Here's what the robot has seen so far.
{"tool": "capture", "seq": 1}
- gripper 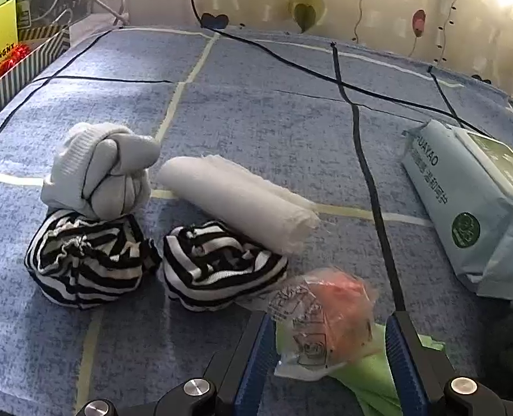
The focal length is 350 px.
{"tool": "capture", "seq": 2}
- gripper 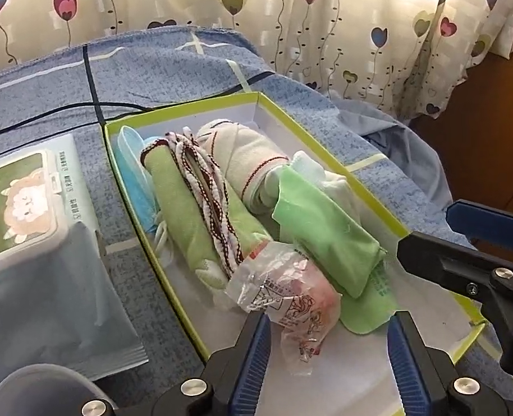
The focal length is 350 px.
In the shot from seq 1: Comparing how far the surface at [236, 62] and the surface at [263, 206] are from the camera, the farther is the surface at [236, 62].
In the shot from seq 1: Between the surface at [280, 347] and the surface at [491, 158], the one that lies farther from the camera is the surface at [491, 158].
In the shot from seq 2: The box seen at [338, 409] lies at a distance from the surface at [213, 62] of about 36.6 cm.
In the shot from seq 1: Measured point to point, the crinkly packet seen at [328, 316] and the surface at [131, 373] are 9.8 cm apart.
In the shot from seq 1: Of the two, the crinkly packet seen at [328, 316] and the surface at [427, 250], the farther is the surface at [427, 250].
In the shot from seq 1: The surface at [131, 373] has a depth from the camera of 14.3 cm.
